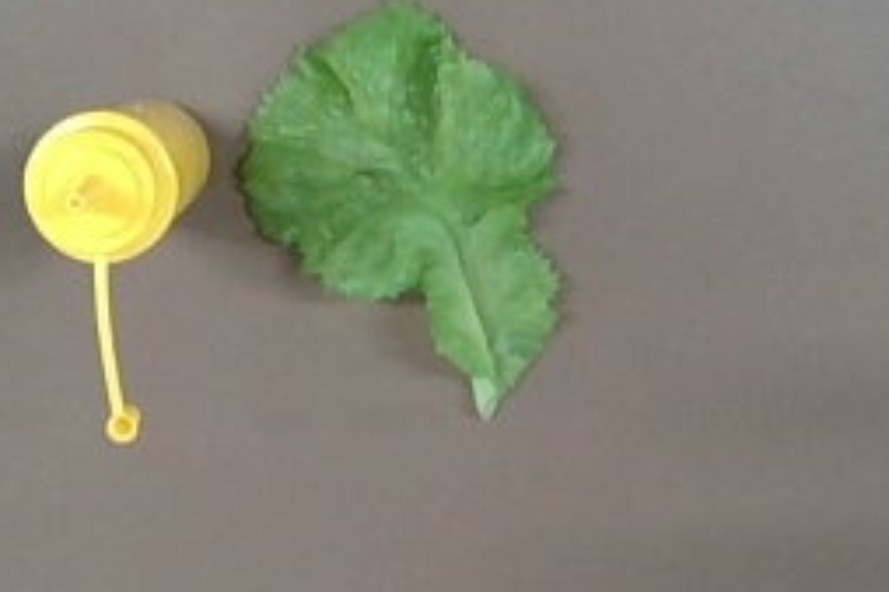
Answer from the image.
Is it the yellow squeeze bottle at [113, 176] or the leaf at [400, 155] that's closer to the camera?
yellow squeeze bottle

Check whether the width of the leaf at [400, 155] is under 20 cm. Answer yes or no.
Yes.

